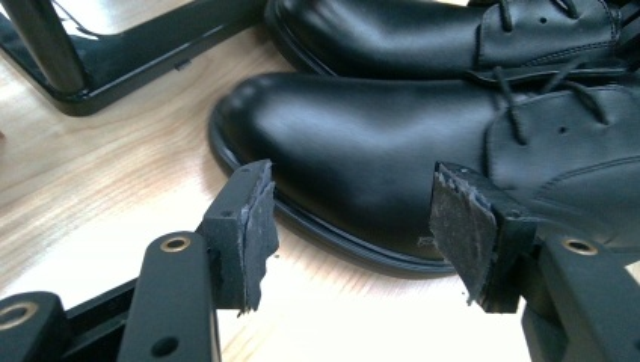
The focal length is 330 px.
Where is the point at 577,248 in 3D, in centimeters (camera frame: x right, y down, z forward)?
(5.3, 1.4, 6.7)

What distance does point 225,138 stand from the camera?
169mm

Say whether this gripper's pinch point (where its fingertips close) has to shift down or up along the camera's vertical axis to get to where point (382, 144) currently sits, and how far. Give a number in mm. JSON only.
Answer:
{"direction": "up", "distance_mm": 20}

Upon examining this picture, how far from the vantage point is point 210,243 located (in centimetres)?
7.3

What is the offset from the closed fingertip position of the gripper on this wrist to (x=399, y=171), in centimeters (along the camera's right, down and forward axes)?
(2.9, -0.7, 4.8)

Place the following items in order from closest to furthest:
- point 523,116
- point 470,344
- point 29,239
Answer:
point 29,239
point 523,116
point 470,344

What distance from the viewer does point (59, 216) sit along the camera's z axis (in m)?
0.15

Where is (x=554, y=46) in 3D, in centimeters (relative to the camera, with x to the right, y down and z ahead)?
(14.2, -8.2, 19.7)

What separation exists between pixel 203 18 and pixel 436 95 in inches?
6.09

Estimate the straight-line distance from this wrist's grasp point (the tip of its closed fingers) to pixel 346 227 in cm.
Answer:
5.7

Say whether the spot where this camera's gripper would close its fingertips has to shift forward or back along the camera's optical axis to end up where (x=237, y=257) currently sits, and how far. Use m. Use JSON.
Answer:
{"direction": "back", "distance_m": 0.038}

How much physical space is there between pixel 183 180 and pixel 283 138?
0.206 ft

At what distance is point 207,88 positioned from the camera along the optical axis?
0.20m

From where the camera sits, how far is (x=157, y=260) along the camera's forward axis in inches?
2.52

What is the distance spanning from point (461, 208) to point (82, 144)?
182mm

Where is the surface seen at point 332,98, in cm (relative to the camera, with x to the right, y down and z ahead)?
(0.6, -4.2, 16.7)

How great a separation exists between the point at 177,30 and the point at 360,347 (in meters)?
0.21

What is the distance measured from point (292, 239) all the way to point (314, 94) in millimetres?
79

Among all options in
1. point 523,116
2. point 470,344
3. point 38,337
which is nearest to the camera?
point 38,337

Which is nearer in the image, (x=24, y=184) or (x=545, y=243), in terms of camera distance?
(x=545, y=243)

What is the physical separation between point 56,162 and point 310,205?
0.13 meters

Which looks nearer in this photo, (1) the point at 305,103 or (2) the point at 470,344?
(1) the point at 305,103

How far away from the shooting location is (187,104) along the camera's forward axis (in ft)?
0.64

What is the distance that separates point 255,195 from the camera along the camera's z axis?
86mm

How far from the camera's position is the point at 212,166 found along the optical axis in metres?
0.18

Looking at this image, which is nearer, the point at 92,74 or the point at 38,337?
the point at 38,337

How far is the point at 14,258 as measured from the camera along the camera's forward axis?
14.1cm
